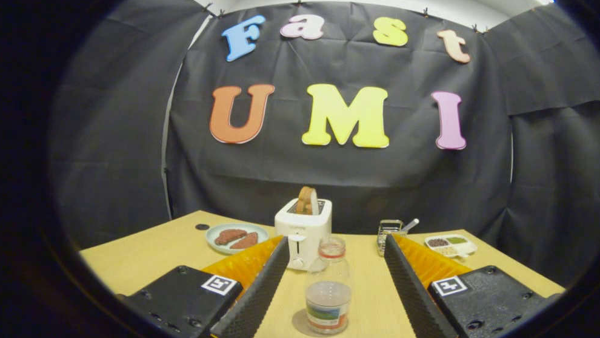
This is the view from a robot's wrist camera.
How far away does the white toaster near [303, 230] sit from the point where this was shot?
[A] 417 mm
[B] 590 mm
A

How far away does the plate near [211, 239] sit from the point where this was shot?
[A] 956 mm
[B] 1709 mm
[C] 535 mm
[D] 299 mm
C

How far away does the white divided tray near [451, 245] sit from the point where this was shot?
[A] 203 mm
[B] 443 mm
B

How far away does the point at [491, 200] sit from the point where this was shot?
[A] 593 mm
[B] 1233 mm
A

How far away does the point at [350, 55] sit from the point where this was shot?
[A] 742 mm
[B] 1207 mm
A

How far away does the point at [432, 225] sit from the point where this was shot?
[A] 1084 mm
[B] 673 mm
B

